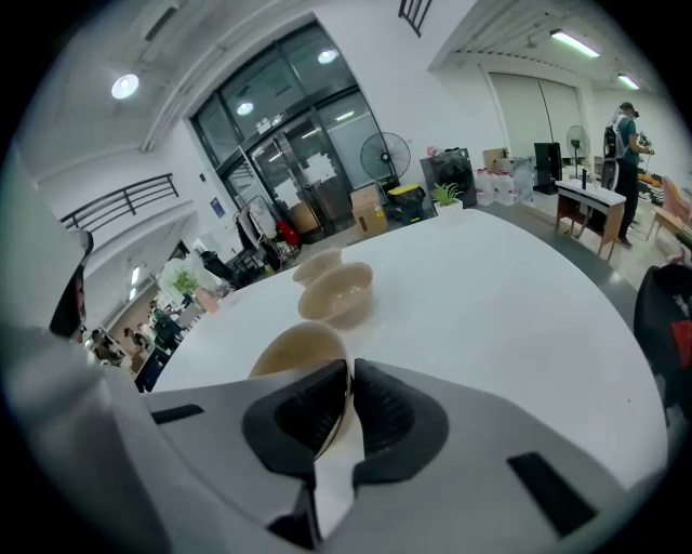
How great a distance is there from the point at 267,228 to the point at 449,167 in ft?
12.465

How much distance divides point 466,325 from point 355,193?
358.6cm

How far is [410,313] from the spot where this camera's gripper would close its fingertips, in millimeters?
160

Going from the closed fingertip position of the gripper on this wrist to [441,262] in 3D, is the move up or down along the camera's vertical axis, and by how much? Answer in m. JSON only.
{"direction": "up", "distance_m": 0.089}

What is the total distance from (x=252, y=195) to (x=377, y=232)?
3.446 m

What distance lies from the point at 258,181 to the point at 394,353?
469.9cm

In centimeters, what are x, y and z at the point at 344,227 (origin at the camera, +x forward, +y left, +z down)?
(399.7, 16.3, -134.5)

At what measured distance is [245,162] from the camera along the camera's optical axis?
3.142 m

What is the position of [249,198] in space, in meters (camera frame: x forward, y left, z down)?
(3.712, 2.718, -2.218)

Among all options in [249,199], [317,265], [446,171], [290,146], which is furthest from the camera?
[249,199]

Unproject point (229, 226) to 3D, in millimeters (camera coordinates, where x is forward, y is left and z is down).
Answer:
(3798, 3329, -1506)

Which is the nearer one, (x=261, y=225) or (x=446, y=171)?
(x=446, y=171)

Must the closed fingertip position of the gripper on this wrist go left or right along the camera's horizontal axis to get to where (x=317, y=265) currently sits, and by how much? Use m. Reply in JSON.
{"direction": "left", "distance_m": 0.072}

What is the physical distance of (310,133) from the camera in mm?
2734

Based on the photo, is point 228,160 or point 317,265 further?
point 228,160

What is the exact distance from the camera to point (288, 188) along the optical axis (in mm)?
3513

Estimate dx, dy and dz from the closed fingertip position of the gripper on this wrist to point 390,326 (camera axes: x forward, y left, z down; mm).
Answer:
(126, -66, 13)

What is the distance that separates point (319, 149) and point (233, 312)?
12.481ft

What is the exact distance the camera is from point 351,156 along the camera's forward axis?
3.009 metres

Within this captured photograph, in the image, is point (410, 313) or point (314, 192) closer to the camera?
point (410, 313)

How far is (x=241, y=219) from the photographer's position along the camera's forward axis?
11.043 feet

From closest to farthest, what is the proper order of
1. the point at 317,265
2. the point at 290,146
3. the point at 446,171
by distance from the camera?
the point at 317,265 → the point at 446,171 → the point at 290,146

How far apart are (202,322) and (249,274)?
3.082 metres

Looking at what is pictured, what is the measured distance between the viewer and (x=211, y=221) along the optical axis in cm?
369.8

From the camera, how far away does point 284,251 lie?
3856mm

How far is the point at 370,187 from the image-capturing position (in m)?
3.110

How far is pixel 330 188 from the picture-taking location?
345.4cm
